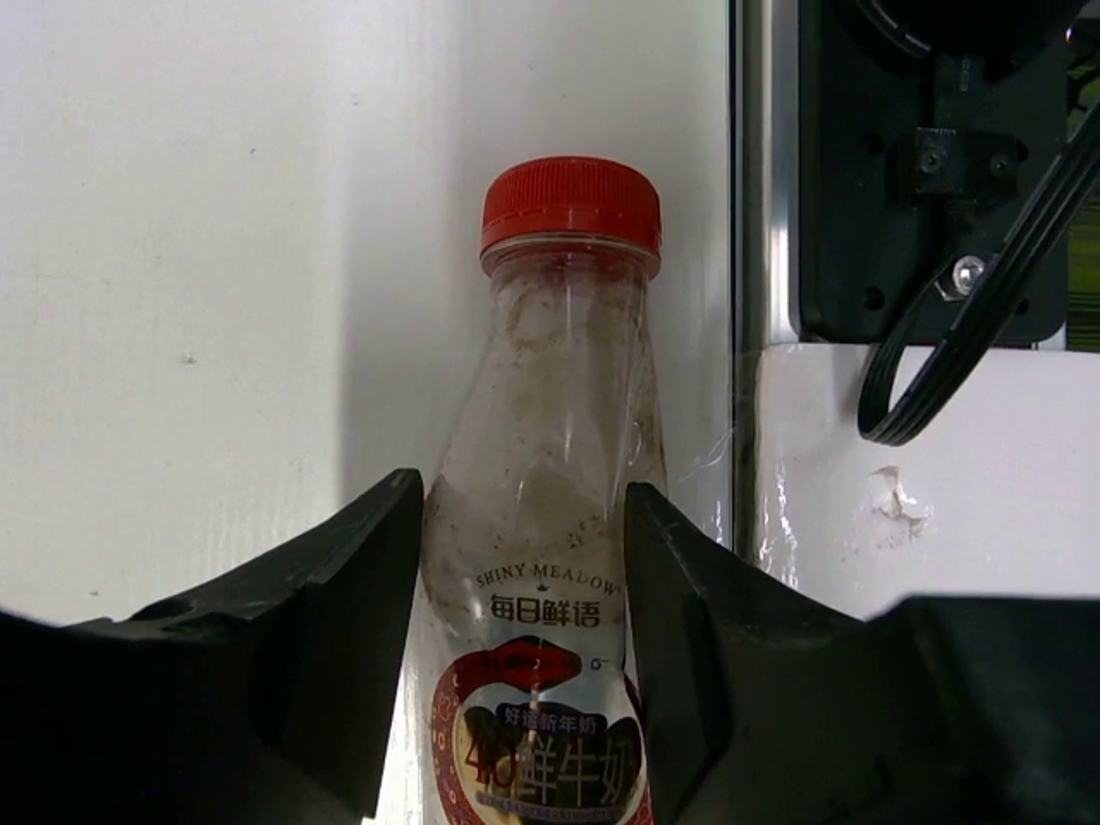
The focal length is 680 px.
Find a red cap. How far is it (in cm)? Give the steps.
Pixel: (593, 196)
Opposite edges: (485, 204), (659, 205)
Span in the image = √((659 − 485)² + (205 − 204)²) = 174 px
Actual span ≈ 3.8 cm
Depth = focal length × actual span / span in the image = 680 × 3.8 / 174 = 14.9 cm
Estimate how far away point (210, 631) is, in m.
0.06
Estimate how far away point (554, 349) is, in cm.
13.9
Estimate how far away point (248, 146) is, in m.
0.17
